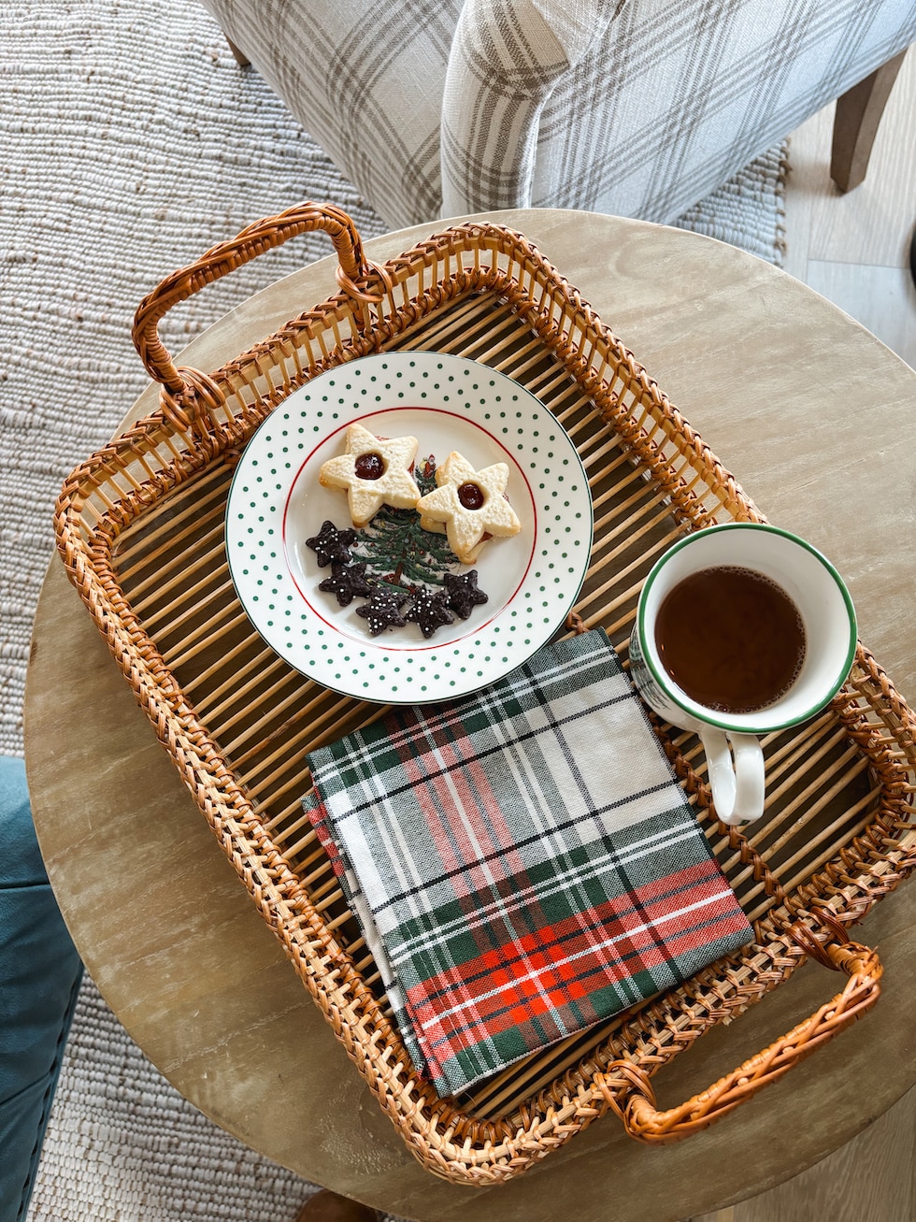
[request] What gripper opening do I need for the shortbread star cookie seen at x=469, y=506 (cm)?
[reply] about 6.0 cm
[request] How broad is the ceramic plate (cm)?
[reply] about 20.8 cm
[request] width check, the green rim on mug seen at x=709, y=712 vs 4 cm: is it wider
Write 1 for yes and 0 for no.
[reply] 1
